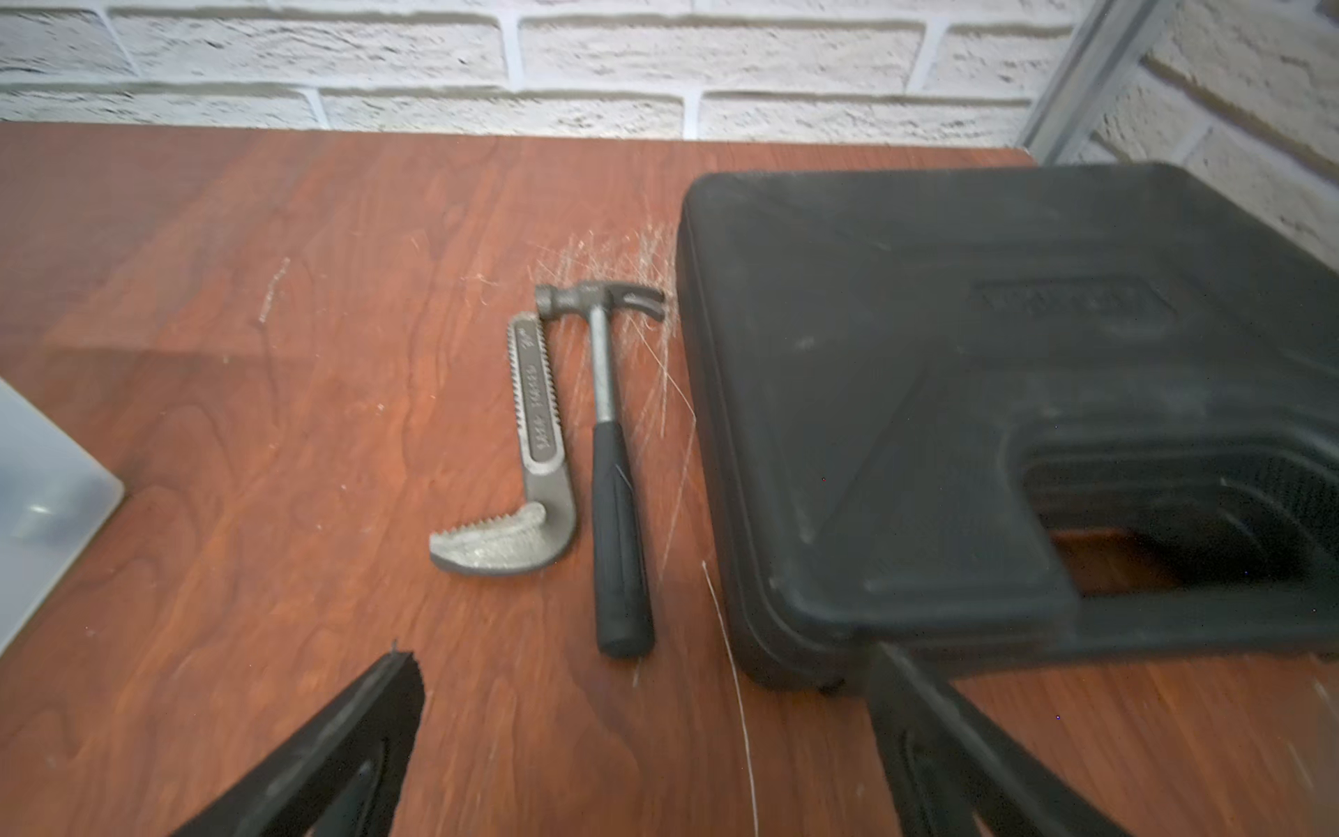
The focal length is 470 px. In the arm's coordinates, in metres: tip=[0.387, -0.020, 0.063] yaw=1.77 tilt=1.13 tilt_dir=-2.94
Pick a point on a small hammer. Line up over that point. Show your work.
Small hammer: at (625, 632)
Spot straight below the gripper: (648, 719)
Gap right in the image ≈ -0.007 m
Gap up in the image ≈ 0.019 m
Image right, in the arm's axes = (cos(yaw), sin(yaw)) = (cos(1.77), sin(1.77)) = (-0.198, 0.980)
Image up, in the arm's axes = (-sin(yaw), cos(yaw)) = (-0.980, -0.198)
Move = gap right * image right + gap up * image up = -0.007 * (-0.198, 0.980) + 0.019 * (-0.980, -0.198) = (-0.017, -0.011) m
Target = tip + move = (0.387, -0.020) + (-0.017, -0.011) = (0.370, -0.031) m
Distance to move = sqrt((-0.017)^2 + (-0.011)^2) = 0.02025 m
Lined up before moving (within 0.02 m)? 0.02025 >= 0.02, so no
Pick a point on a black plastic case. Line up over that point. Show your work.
Black plastic case: at (992, 356)
Spot straight below the gripper: (648, 719)
Gap right in the image ≈ 0.103 m
Gap up in the image ≈ 0.082 m
Image right, in the arm's axes = (cos(yaw), sin(yaw)) = (cos(1.77), sin(1.77)) = (-0.198, 0.980)
Image up, in the arm's axes = (-sin(yaw), cos(yaw)) = (-0.980, -0.198)
Move = gap right * image right + gap up * image up = 0.103 * (-0.198, 0.980) + 0.082 * (-0.980, -0.198) = (-0.101, 0.085) m
Target = tip + move = (0.387, -0.020) + (-0.101, 0.085) = (0.286, 0.065) m
Distance to move = sqrt((-0.101)^2 + 0.085^2) = 0.132 m
Lined up before moving (within 0.02 m)? 0.132 >= 0.02, so no
